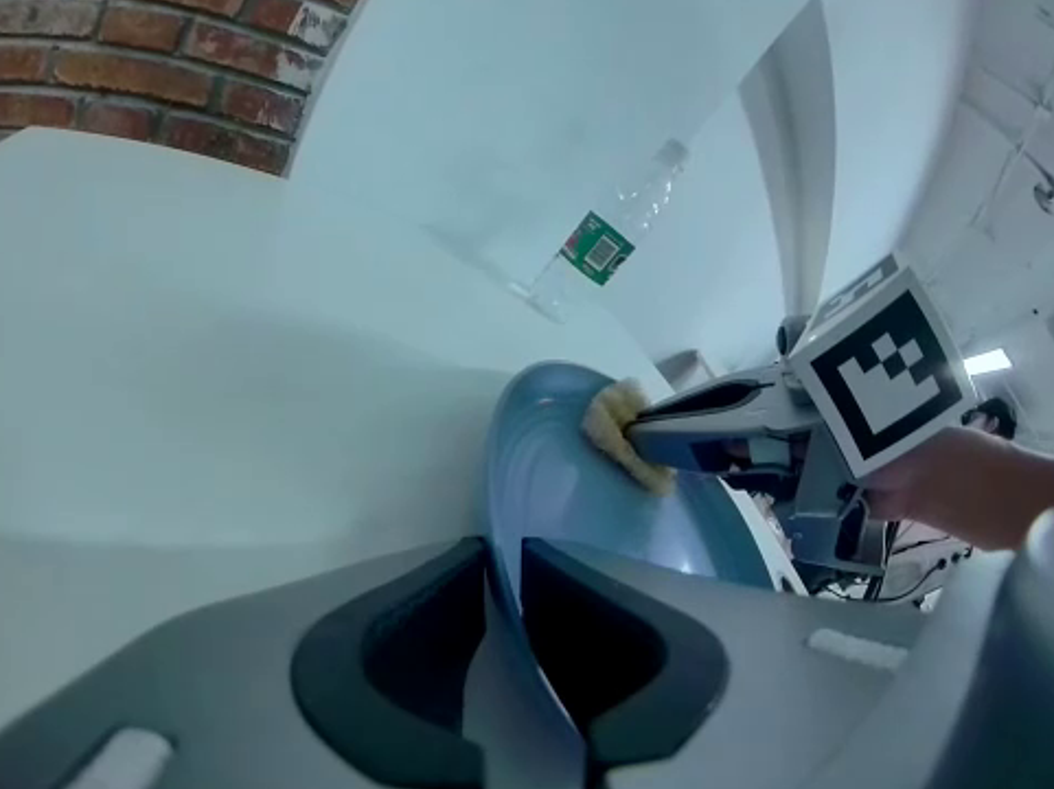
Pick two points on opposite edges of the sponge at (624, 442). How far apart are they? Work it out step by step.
Physical size ~ 7.2 cm
Endpoints: (605, 388), (638, 483)
Apparent size = sqrt((638 - 605)**2 + (483 - 388)**2) = 101 px
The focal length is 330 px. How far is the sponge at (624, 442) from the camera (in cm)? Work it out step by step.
Distance = focal length * physical size / apparent size = 330 * 7.2 / 101 = 23.5 cm
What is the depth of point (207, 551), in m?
0.072
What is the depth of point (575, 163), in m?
0.339
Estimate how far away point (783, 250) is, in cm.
110.7
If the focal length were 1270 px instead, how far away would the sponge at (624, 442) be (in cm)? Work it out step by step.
Distance = focal length * physical size / apparent size = 1270 * 7.2 / 101 = 90.5 cm
